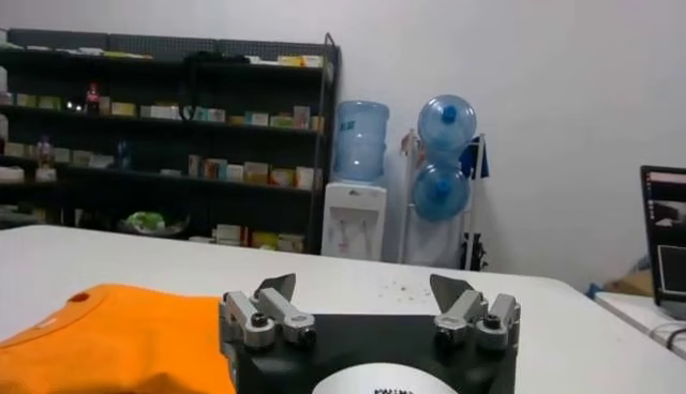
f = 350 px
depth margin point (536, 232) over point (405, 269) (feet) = 4.2
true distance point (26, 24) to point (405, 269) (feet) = 9.6
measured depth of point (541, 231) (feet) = 6.6
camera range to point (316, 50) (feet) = 6.7
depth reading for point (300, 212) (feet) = 7.0
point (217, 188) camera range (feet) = 7.1
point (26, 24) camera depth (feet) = 7.4
